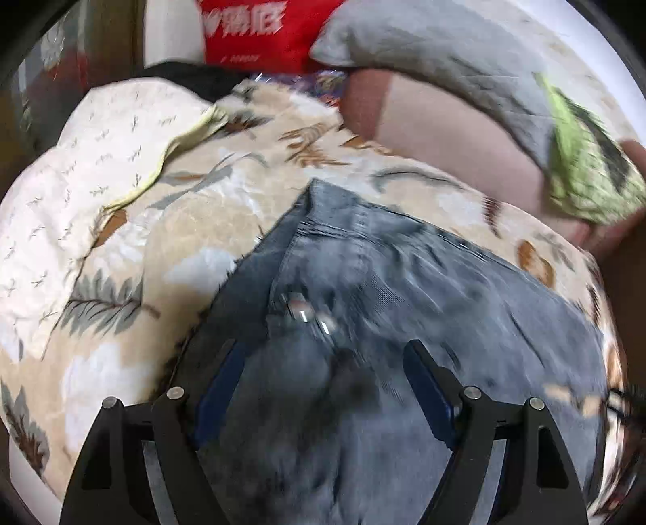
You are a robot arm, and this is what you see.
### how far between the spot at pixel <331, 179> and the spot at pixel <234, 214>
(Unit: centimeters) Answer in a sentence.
They're about 16.3 cm apart.

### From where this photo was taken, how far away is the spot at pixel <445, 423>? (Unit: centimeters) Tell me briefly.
Roughly 6.4 cm from the viewpoint.

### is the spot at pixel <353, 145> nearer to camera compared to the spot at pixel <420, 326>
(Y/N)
N

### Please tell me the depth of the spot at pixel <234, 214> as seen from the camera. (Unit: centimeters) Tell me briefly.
Depth: 20.8 cm.

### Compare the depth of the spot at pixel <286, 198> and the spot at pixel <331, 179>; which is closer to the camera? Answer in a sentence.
The spot at pixel <286, 198> is nearer the lens.

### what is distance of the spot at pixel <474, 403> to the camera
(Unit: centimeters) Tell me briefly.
6.2 cm.

